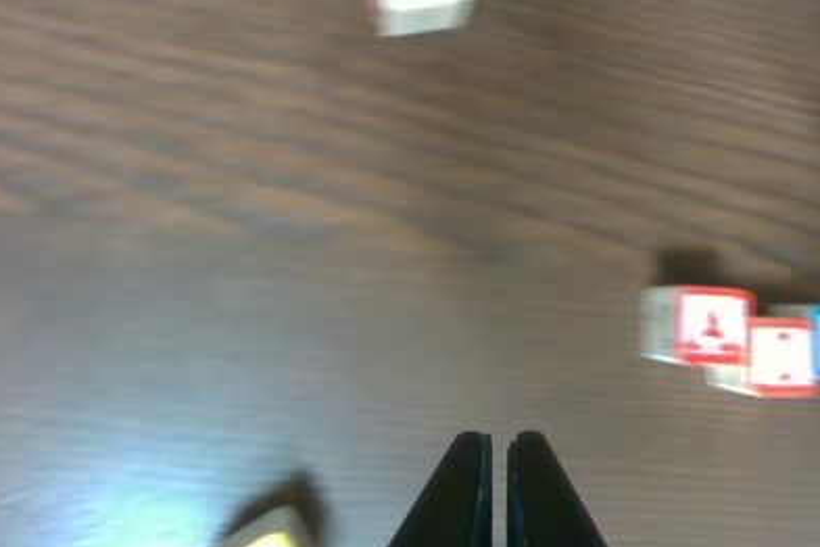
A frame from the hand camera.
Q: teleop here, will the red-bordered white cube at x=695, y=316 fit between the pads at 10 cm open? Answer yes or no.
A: Yes
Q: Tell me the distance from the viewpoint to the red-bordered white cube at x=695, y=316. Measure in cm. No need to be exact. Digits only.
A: 26
